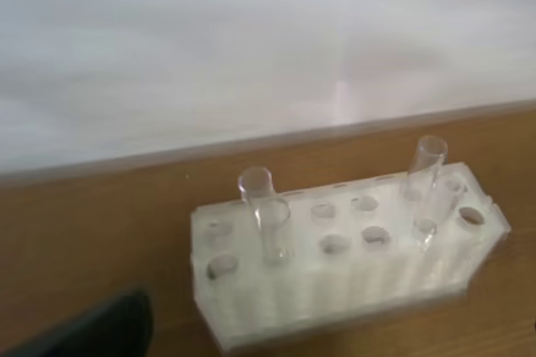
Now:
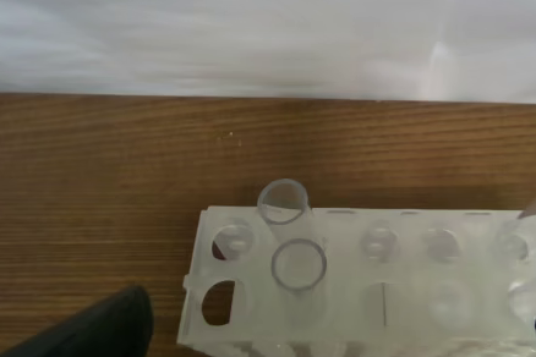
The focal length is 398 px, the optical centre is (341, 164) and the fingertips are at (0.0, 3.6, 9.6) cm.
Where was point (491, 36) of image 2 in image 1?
[375, 70]
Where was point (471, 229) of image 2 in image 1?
[382, 189]
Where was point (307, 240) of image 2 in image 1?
[274, 198]
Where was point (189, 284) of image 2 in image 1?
[194, 260]
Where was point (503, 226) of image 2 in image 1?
[402, 182]
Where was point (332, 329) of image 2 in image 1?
[301, 269]
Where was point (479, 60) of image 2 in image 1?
[371, 88]
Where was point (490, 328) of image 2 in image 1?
[408, 245]
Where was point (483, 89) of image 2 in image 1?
[380, 110]
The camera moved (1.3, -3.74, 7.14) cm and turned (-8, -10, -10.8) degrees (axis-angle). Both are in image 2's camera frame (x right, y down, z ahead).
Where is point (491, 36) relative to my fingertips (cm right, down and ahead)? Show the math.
Same point in image 1: (375, 70)
Lens distortion: small, but the parallax is too slight for a reliable depth
Depth ~ 27.9 cm
Right of the camera ~ 10.6 cm
Down from the camera ~ -9.1 cm
Offset = (right, down, depth) - fingertips = (10.6, -9.1, 27.9) - (0.0, 3.6, 9.6) = (10.6, -12.7, 18.3) cm
Between the fingers? no
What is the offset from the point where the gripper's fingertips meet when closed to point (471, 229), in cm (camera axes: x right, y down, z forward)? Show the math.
Same point in image 1: (382, 189)
Lens distortion: small
Corrected for the turn = (382, 189) rotated by (8, 10, 10.8) degrees = (454, 148)
Parallax in y = 148 - 229 = -81 px
Pixels from centre = 148 - 164 = -16 px
Depth = (focal length * move down - pixels from centre * move ahead) / parallax = (398 * (-3.74) - (-16) * 7.14) / (-81) = (-1488.52 - (-114.24)) / (-81) = -1374.28 / (-81) = 17.0 cm
Right of the camera = (x - centre x) * depth / focal length = (471 - 341) * 17.0 / 398 = 5.6 cm
Down from the camera = (y - centre y) * depth / focal length = (229 - 164) * 17.0 / 398 = 2.8 cm
Offset = (right, down, depth) - fingertips = (5.6, 2.8, 17.0) - (0.0, 3.6, 9.6) = (5.6, -0.8, 7.4) cm
Between the fingers? no
